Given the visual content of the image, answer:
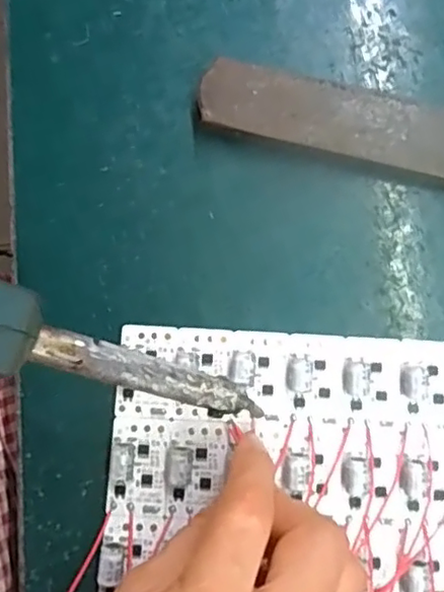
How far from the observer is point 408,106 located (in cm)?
26.7

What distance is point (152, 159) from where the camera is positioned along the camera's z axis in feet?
0.928

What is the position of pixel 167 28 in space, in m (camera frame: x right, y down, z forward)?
(-0.027, -0.133, 0.283)

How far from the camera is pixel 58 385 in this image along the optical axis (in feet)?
0.921

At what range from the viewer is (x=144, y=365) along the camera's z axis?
216mm

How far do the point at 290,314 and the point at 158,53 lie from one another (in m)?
0.143

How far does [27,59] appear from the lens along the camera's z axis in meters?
0.284

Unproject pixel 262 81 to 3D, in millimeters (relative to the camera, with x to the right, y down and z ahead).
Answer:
(19, -100, 266)

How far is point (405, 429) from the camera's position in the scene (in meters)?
0.279

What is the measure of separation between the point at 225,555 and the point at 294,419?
0.266 ft

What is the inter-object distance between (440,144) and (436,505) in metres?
0.158

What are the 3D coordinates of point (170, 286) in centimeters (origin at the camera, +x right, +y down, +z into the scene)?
(-2.3, -0.6, 28.2)

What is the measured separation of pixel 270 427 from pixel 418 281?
9.5 cm

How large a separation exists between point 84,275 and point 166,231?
4.3cm

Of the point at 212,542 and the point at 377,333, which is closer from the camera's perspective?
the point at 212,542

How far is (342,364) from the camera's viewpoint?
0.280 meters

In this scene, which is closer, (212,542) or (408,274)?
(212,542)

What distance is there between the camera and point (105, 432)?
0.282 m

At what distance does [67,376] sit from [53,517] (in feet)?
0.194

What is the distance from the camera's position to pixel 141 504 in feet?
0.921

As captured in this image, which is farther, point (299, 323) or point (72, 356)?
point (299, 323)
